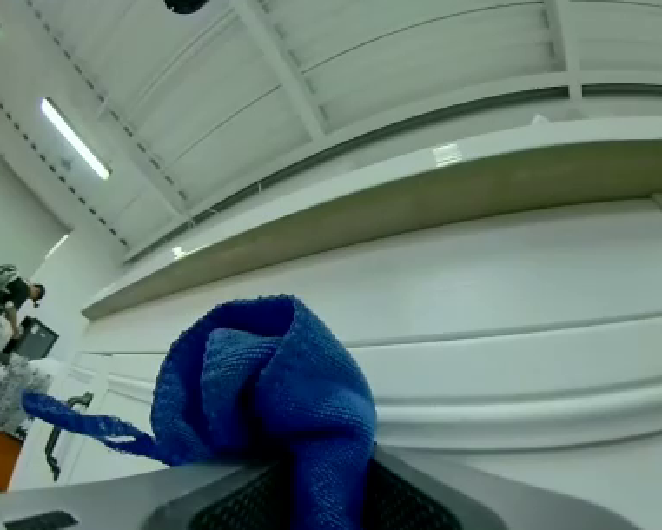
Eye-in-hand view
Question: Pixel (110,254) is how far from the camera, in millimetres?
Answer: approx. 3391 mm

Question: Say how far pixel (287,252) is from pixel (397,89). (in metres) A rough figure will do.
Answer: approx. 2.14 m

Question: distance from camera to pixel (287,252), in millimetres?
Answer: approx. 231 mm

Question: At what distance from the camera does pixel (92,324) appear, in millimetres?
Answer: approx. 476 mm

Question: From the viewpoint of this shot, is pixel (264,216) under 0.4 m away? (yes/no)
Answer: yes

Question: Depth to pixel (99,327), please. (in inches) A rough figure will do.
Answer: approx. 16 in

